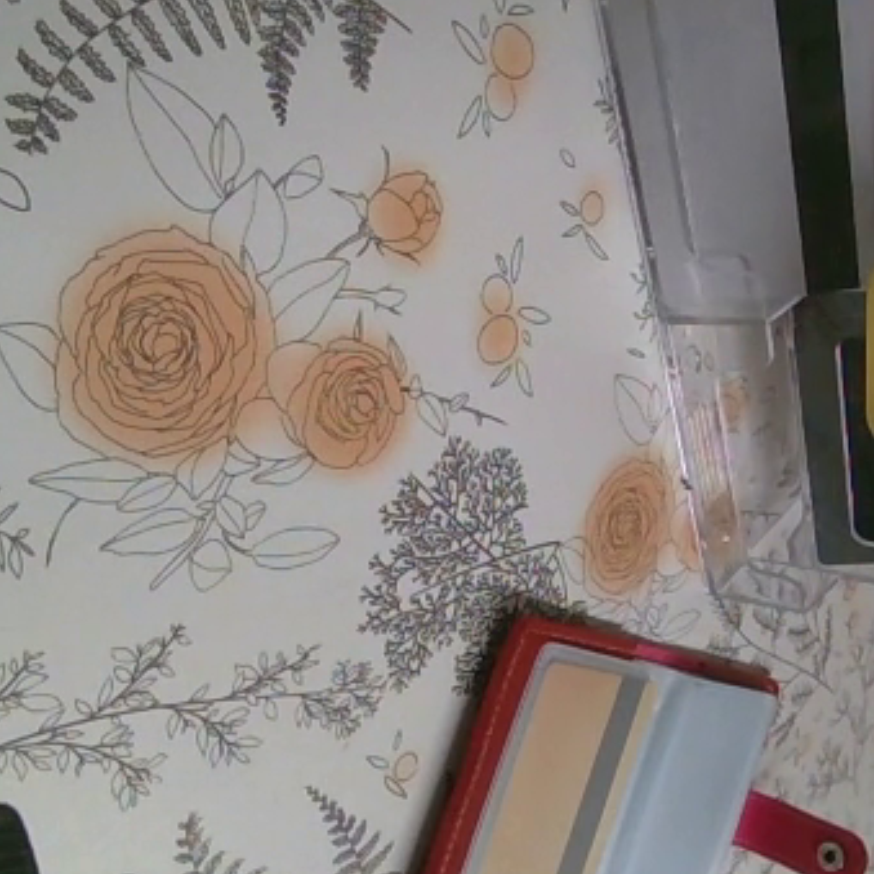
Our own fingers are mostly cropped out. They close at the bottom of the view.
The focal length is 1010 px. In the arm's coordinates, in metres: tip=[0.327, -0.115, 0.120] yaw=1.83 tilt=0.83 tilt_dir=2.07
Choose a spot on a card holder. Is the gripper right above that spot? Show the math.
Card holder: at (583, 813)
Where the gripper would land: (46, 574)
Error right in the picture ≈ 0.132 m
Error up in the picture ≈ -0.108 m
Picture right, in the arm's axes = (cos(yaw), sin(yaw)) = (cos(1.83), sin(1.83)) = (-0.256, 0.967)
Picture up, in the arm's axes = (-sin(yaw), cos(yaw)) = (-0.967, -0.256)
Move = error right × picture right + error up × picture up = 0.132 × (-0.256, 0.967) + (-0.108) × (-0.967, -0.256) = (0.071, 0.155) m
Goal = tip + move = (0.327, -0.115) + (0.071, 0.155) = (0.398, 0.040) m
Length of the move = √(0.071² + 0.155²) = 0.170 m
Lined up (within 0.02 m)? 0.170 ≥ 0.02, so no
